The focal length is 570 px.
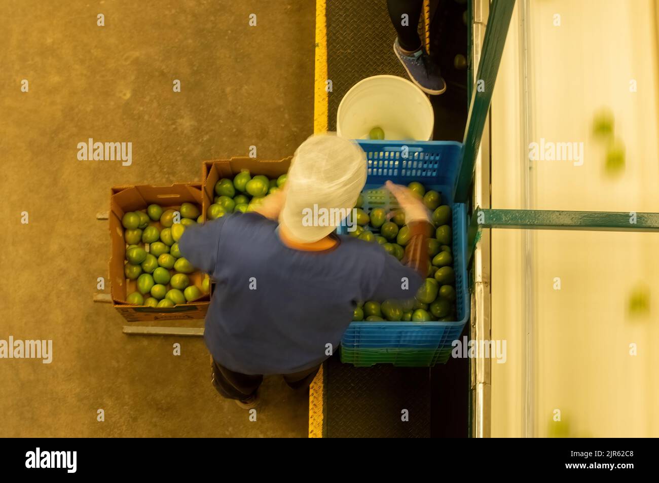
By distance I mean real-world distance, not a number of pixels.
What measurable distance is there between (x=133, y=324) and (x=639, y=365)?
284 cm

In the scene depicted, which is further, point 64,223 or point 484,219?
point 64,223

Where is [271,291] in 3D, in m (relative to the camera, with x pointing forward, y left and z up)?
(1.97, 0.20, -0.17)

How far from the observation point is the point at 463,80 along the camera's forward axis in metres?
3.85

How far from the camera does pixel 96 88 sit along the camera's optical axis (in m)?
4.15

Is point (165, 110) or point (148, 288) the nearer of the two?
point (148, 288)

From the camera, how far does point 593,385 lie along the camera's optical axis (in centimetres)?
228

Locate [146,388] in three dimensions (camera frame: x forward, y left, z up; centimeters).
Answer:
(359, 115, -92)

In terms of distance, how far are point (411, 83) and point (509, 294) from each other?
4.16ft

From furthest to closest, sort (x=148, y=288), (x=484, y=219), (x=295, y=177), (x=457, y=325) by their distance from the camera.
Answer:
(x=148, y=288) > (x=457, y=325) > (x=484, y=219) > (x=295, y=177)

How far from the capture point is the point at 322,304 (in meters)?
2.02

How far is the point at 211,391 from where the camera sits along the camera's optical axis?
358 cm

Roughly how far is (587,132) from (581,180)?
23 cm

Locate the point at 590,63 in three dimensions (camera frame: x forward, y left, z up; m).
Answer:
(2.61, -1.19, 0.81)

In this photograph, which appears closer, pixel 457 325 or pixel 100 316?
pixel 457 325

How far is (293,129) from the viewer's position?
4.04 meters

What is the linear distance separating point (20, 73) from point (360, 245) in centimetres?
347

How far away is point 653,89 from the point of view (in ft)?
8.17

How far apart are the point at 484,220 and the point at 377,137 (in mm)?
1276

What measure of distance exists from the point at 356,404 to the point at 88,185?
2.34 m

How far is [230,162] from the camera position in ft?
10.9

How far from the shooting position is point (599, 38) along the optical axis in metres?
2.63

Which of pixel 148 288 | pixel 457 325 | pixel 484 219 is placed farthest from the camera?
pixel 148 288
